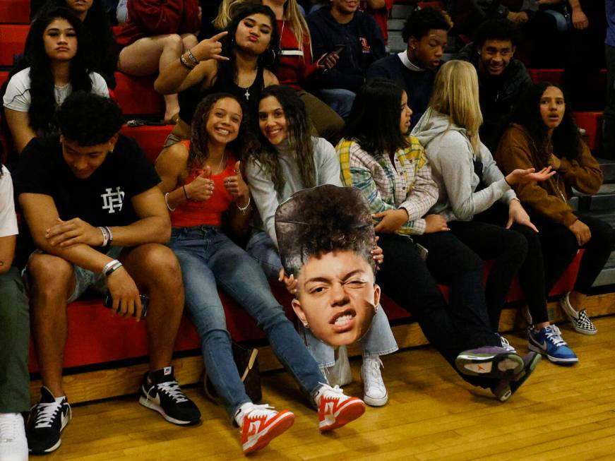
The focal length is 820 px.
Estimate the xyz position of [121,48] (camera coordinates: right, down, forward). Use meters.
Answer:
(-0.86, -0.84, 3.80)

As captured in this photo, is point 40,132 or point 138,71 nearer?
point 40,132

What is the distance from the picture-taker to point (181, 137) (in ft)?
9.27

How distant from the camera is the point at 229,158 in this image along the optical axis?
2.75m

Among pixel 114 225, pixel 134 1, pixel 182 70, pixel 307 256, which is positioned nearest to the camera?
pixel 307 256

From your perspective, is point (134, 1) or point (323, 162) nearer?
point (323, 162)

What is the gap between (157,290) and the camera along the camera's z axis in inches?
96.4

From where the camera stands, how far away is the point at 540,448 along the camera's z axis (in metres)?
2.29

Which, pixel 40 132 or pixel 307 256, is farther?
pixel 40 132

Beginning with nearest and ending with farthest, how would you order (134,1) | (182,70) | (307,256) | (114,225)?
(307,256)
(114,225)
(182,70)
(134,1)

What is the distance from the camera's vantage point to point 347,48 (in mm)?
3762

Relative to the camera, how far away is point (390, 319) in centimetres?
307

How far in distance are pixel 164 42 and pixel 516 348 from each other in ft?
6.28

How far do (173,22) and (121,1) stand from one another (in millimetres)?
620

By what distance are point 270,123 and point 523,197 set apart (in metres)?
1.18

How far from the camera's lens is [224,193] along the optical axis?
2690 mm

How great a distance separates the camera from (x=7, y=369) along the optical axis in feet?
7.08

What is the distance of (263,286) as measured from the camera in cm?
260

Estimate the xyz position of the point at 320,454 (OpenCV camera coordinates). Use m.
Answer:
(0.03, 0.61, 2.23)

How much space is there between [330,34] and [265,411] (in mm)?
2081

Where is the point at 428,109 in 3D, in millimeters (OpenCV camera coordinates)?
(469, -471, 3197)

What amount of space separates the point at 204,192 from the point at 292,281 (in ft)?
1.86

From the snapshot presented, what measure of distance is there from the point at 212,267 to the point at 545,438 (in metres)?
1.13
